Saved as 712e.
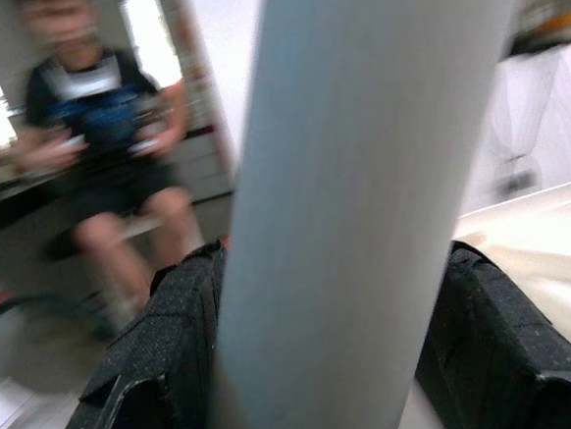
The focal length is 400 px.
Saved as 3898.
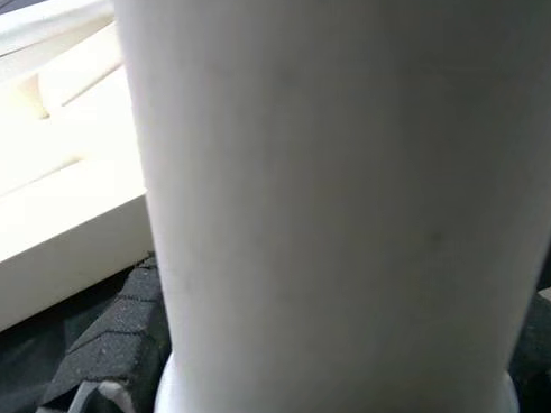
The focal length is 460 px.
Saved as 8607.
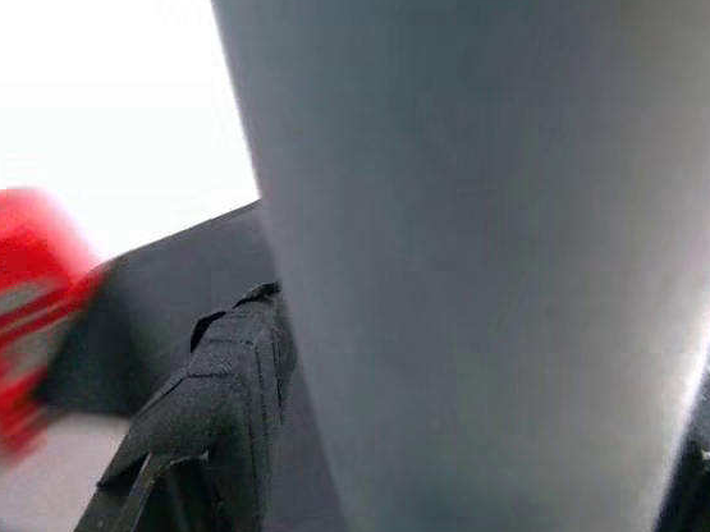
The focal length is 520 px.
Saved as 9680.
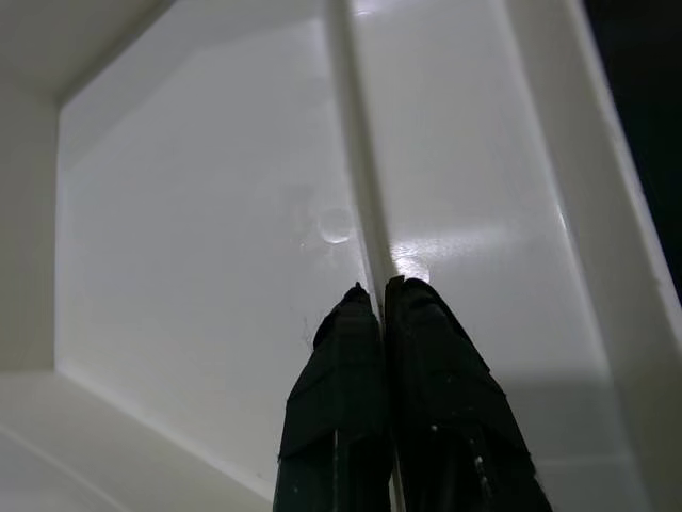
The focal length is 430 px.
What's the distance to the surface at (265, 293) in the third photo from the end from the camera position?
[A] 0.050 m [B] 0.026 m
A
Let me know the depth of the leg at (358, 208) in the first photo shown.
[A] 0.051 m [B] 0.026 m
A
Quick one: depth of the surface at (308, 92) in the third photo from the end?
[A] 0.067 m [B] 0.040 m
B
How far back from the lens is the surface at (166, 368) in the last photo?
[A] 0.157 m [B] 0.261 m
A
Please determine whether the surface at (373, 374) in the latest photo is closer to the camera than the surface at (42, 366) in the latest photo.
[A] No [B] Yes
B
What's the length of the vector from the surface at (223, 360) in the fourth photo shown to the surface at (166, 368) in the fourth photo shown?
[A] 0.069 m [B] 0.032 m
B
